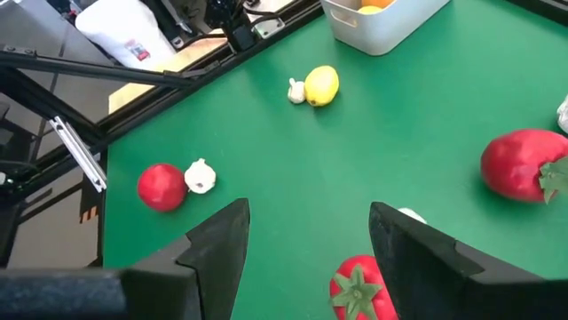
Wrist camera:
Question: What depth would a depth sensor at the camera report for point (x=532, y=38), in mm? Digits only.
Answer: 372

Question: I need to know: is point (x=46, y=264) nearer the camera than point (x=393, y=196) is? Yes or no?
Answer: no

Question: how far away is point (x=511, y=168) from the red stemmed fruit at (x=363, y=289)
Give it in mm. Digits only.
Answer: 168

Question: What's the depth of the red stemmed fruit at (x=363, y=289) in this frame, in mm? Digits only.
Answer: 236

